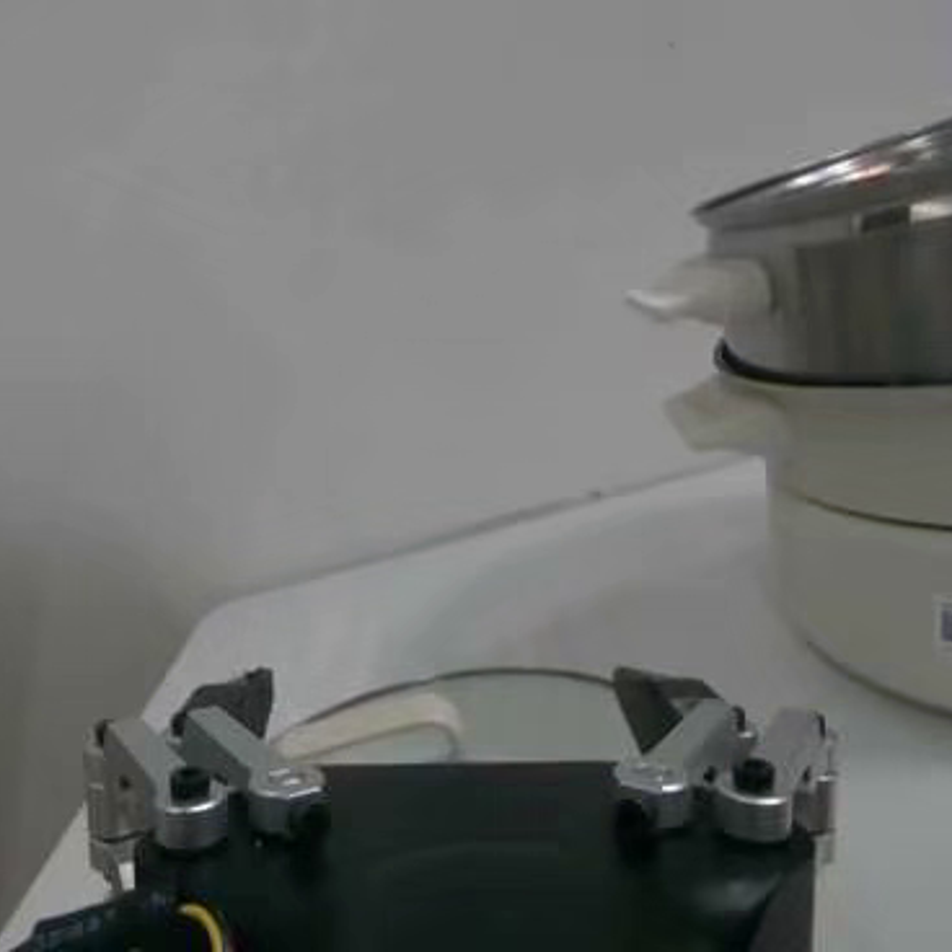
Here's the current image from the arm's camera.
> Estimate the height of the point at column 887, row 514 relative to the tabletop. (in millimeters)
Around 92 mm
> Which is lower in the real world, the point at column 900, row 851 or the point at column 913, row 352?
The point at column 900, row 851
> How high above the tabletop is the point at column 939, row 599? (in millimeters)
Around 61 mm
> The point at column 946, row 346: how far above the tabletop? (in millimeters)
Around 158 mm
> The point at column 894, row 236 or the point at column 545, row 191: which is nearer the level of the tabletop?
The point at column 894, row 236
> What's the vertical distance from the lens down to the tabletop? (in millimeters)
Around 242 mm
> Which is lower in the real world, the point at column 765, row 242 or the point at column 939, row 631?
The point at column 939, row 631
